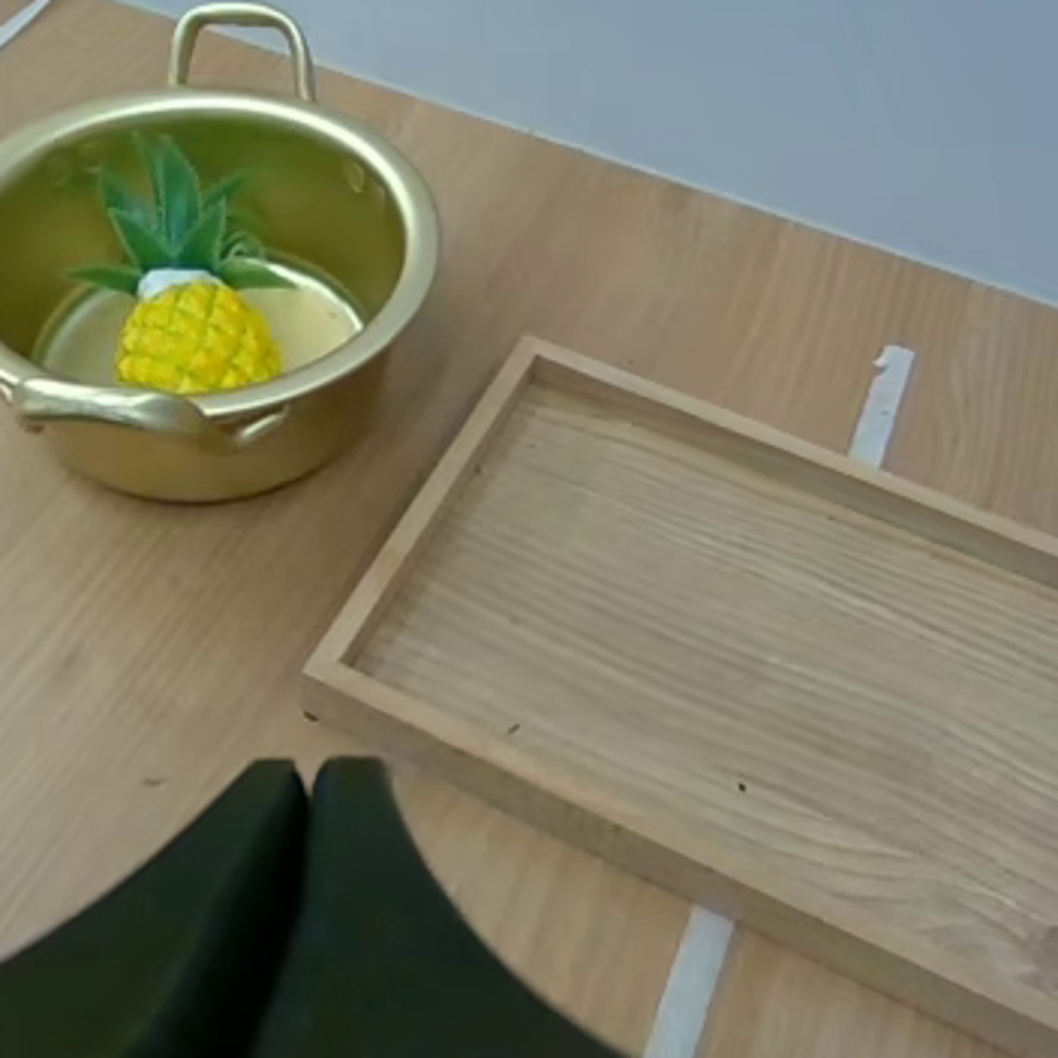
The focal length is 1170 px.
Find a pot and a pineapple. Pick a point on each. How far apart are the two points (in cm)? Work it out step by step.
Pot: at (335, 199), depth ~ 43.5 cm
Pineapple: at (193, 335), depth ~ 36.8 cm
Gap in the image plane ~ 7.1 cm
Depth gap = 43.5 - 36.8 = 6.7 cm
Straight-line distance = sqrt(gap in the image plane**2 + depth gap**2) = sqrt(7.1**2 + 6.7**2) = 9.8 cm
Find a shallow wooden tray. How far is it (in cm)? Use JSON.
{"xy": [897, 725], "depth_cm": 35.0}
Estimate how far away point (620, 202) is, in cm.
51.0
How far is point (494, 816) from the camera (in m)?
0.34
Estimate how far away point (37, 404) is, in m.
0.31
